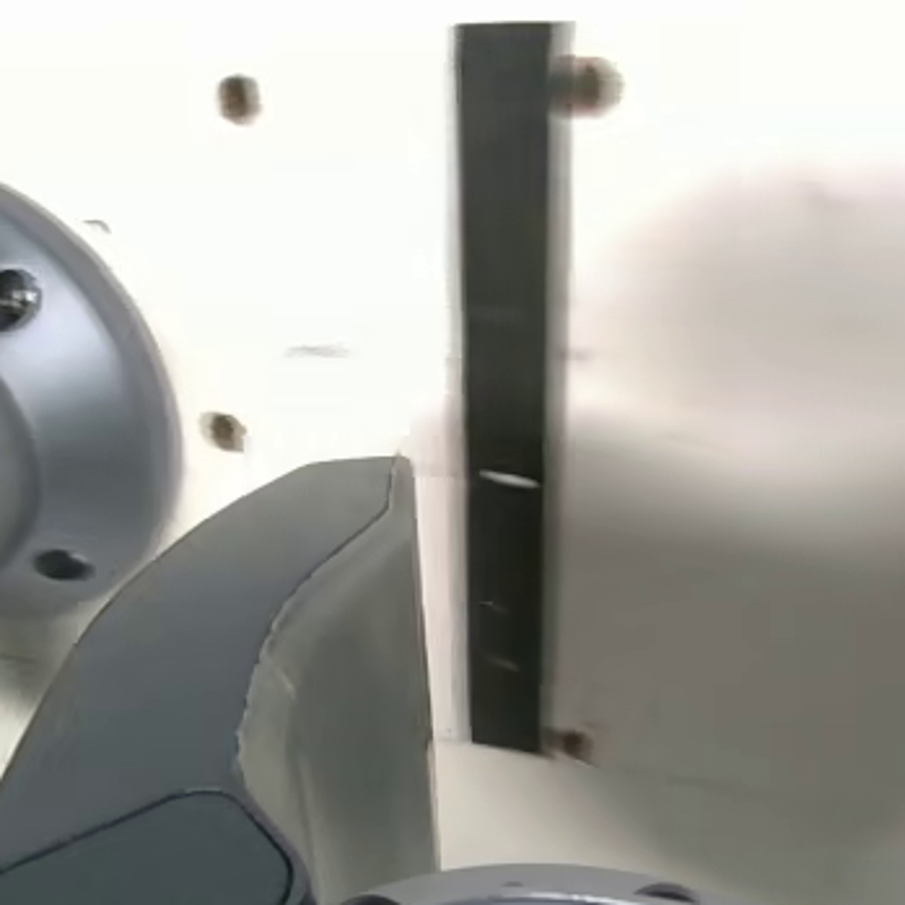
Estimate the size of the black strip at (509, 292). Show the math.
Physical size ≈ 14.8 cm
Edge pixels: (507, 24), (515, 747)
Apparent size = √((515 − 507)² + (747 − 24)²) = 723 px
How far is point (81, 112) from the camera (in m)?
0.195
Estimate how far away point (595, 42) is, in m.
0.161
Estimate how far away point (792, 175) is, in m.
0.162
